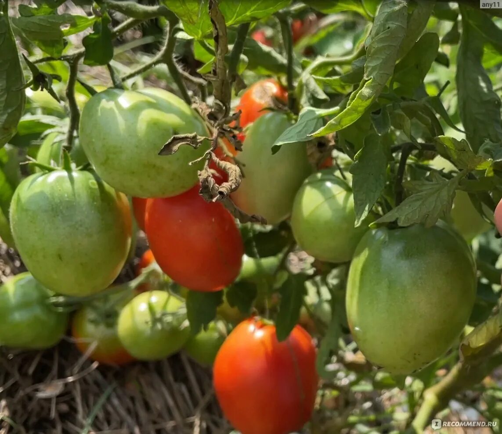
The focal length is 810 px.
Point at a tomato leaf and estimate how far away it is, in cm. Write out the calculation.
Pixel: (368, 177)
Edges: (360, 225), (375, 134)
Size in pixels = √((375 - 360)² + (225 - 134)²) = 92 px
True size ≈ 4.1 cm
Depth = focal length × true size / size in pixels = 810 × 4.1 / 92 = 36.1 cm
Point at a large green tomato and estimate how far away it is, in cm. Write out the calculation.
Pixel: (409, 294)
Edges: (383, 366), (441, 221)
Size in pixels = √((441 - 383)² + (366 - 221)²) = 156 px
True size ≈ 7.2 cm
Depth = focal length × true size / size in pixels = 810 × 7.2 / 156 = 37.4 cm
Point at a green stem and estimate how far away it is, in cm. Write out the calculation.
Pixel: (288, 56)
Edges: (284, 16), (291, 109)
Size in pixels = √((291 - 284)² + (109 - 16)²) = 93 px
True size ≈ 5.4 cm
Depth = focal length × true size / size in pixels = 810 × 5.4 / 93 = 47.0 cm
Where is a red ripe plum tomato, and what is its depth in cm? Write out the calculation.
Pixel: (194, 240)
Edges: (155, 199), (232, 281)
Size in pixels = √((232 - 155)² + (281 - 199)²) = 112 px
True size ≈ 6.1 cm
Depth = focal length × true size / size in pixels = 810 × 6.1 / 112 = 44.1 cm
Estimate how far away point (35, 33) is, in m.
0.385
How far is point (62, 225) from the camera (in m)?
0.412
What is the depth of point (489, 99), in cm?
40.5
